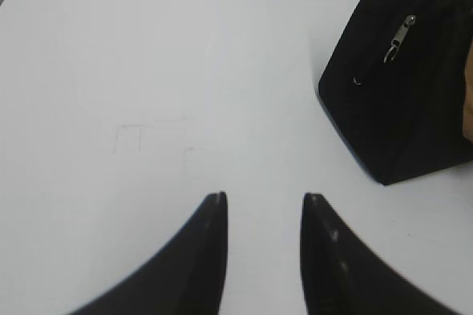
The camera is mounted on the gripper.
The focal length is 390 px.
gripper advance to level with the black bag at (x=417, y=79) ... 24.0 centimetres
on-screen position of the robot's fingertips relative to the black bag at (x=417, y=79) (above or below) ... below
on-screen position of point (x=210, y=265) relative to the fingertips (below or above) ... below
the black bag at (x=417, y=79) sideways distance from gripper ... 13.7 centimetres right
